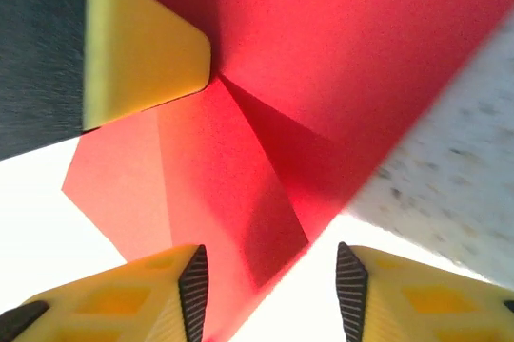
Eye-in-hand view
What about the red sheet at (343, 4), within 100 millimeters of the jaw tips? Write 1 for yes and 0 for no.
1
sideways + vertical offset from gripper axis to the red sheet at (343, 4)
right: 18 millimeters; up: 58 millimeters
